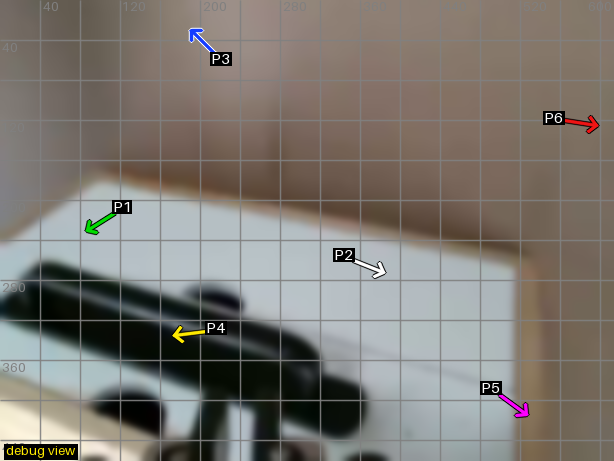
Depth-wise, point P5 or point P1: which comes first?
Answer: point P5
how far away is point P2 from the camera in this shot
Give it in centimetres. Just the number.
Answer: 29.9
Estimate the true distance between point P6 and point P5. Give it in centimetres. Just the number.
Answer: 15.5
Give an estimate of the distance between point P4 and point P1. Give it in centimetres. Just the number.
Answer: 16.0
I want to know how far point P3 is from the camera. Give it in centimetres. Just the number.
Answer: 31.3
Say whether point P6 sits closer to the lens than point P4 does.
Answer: no
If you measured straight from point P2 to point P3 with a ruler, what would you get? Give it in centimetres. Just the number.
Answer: 19.8
